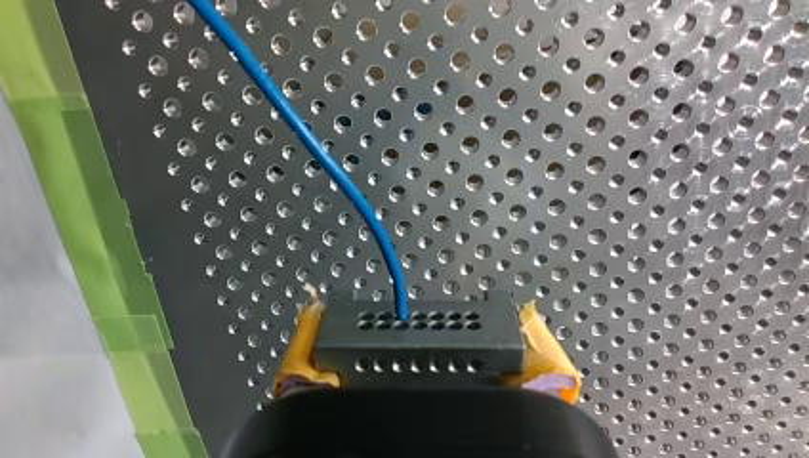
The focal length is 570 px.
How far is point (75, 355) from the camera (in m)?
0.356
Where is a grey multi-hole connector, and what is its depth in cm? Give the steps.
Position in the image: (456, 346)
Edge pixels: (317, 339), (521, 339)
Size in the image = 521 - 317 = 204 px
Actual size: about 4.0 cm
Depth = focal length * actual size / size in the image = 570 * 4.0 / 204 = 11.2 cm
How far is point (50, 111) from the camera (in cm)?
28.2
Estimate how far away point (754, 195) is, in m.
0.292
